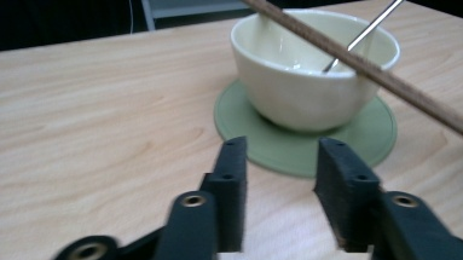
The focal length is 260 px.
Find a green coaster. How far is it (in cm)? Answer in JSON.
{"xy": [282, 149], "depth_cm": 20.0}
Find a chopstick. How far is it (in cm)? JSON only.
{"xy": [411, 93], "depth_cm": 13.3}
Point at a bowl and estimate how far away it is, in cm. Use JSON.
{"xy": [310, 99], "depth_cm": 16.3}
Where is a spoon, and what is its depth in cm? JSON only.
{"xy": [372, 27], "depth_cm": 21.1}
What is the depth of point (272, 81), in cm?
16.2
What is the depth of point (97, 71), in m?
0.28
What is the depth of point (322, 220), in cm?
16.2
